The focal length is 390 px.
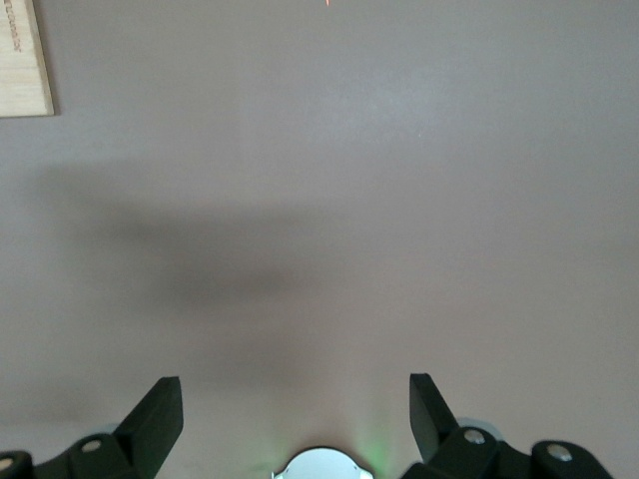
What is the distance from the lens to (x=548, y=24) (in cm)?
54.2

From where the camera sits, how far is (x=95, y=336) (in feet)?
2.151

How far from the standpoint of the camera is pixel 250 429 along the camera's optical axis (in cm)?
69.9

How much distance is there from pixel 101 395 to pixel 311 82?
64.4 cm

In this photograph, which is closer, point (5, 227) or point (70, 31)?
point (70, 31)

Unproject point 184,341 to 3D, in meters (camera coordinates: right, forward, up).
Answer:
(-0.235, 0.658, -0.172)

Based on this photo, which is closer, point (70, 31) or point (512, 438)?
point (70, 31)

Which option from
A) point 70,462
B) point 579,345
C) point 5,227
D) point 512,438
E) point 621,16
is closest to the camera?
point 70,462

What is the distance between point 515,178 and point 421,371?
0.357m

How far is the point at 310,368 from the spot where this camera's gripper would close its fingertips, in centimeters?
53.1

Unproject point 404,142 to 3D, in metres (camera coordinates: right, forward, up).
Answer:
(0.125, 0.580, 0.149)

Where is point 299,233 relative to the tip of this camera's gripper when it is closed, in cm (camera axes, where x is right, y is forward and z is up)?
(-2.5, 44.9, 7.2)

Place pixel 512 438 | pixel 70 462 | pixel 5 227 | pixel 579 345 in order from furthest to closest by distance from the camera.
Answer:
pixel 512 438, pixel 579 345, pixel 5 227, pixel 70 462

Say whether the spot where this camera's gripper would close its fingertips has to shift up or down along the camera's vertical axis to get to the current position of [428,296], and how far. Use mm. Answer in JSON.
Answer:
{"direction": "down", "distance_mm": 33}

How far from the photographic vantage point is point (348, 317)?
647mm

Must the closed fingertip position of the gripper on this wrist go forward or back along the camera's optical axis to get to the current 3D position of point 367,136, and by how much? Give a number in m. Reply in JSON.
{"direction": "forward", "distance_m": 0.414}

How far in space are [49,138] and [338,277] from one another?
492 millimetres

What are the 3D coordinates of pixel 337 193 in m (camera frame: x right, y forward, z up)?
(0.025, 0.598, 0.074)

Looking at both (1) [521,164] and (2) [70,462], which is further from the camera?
(1) [521,164]

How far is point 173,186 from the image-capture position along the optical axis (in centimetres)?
59.6

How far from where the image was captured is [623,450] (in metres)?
0.706

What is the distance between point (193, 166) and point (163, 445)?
1.682ft

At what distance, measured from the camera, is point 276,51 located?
0.551 meters

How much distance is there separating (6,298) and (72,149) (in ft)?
0.933

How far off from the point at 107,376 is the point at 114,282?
0.585 feet

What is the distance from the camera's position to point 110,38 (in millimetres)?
547

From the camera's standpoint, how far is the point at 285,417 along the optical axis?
69.3cm
